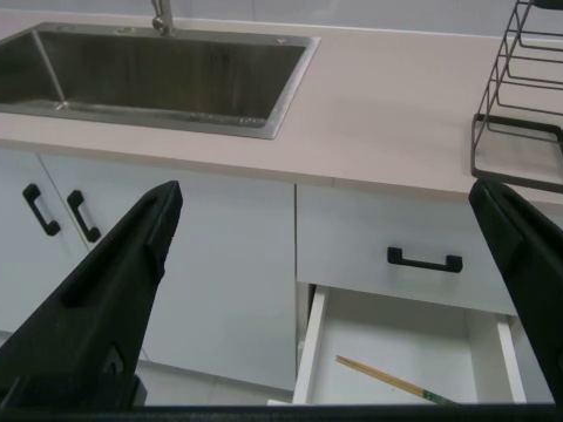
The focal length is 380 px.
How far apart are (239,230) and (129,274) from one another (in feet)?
1.596

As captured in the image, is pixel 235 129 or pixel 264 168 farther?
pixel 235 129

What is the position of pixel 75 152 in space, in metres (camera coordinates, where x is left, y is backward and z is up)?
(0.276, -0.529, 0.078)

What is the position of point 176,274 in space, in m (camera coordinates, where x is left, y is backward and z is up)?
(0.186, -0.689, -0.114)

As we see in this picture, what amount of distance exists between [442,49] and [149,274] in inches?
33.44

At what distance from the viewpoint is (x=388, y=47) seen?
80.2 centimetres

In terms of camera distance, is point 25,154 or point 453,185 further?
point 25,154

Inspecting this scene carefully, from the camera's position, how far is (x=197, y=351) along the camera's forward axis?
864mm

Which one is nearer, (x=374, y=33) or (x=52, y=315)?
(x=52, y=315)

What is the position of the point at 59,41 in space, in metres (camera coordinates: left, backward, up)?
(0.514, -0.918, 0.393)

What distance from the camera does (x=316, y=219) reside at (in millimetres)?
530

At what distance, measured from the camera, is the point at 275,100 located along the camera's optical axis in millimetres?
867

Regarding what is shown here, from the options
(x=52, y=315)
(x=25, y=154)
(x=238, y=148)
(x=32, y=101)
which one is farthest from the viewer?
(x=32, y=101)

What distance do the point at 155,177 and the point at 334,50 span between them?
473mm

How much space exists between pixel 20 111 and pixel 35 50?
1.411 feet

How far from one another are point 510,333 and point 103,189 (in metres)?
0.689

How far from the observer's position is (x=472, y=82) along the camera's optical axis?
2.161 feet

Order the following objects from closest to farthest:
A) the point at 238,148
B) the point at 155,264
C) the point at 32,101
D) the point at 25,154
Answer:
the point at 155,264 < the point at 238,148 < the point at 25,154 < the point at 32,101

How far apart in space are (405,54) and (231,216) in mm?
503

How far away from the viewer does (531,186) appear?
436mm

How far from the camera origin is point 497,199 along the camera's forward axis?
115mm

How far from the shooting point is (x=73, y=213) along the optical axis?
61.0cm

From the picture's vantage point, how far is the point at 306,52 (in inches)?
30.61
